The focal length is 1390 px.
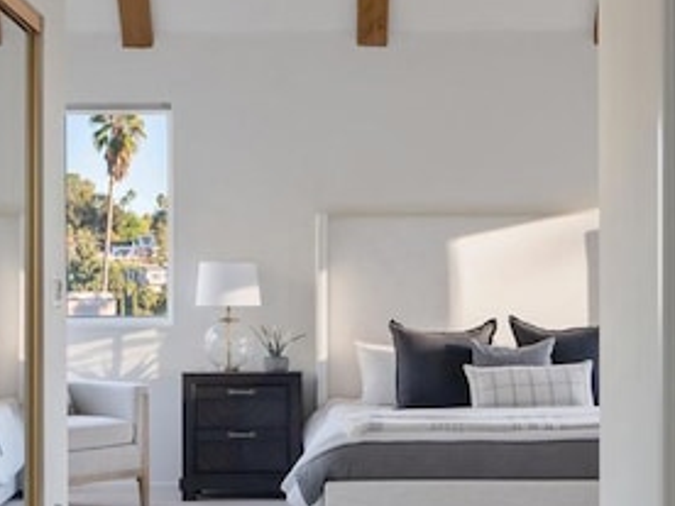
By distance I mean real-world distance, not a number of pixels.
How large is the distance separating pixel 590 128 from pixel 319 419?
91.1 inches

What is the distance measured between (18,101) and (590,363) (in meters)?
4.03

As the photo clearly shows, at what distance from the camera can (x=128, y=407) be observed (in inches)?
276

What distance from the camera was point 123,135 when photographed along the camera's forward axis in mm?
8026

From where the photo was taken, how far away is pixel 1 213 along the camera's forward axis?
3.67 m

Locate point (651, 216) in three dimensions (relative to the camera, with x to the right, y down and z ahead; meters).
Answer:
(0.82, -0.10, 3.65)

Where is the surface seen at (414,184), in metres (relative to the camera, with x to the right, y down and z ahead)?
(0.44, -0.40, 8.05)

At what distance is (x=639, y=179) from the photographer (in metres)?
3.82

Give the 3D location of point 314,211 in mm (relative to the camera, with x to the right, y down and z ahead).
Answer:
(-135, -241, 8047)

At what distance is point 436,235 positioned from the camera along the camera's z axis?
26.2 feet

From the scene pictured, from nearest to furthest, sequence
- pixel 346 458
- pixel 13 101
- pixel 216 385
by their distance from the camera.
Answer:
pixel 13 101
pixel 346 458
pixel 216 385

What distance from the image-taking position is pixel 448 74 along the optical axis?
26.4ft

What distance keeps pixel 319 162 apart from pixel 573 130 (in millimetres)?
1472

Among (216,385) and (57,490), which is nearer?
(57,490)

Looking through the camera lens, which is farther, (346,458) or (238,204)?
(238,204)

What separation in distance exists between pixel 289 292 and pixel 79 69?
175 centimetres

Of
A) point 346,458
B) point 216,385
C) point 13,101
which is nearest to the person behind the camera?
point 13,101

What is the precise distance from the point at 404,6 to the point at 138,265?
7.03ft

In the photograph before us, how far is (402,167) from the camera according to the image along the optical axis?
26.4 feet

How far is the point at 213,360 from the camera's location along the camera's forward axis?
7835mm

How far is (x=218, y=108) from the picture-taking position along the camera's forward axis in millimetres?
8007

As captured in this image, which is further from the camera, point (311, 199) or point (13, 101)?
point (311, 199)

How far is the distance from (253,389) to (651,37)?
13.9 feet
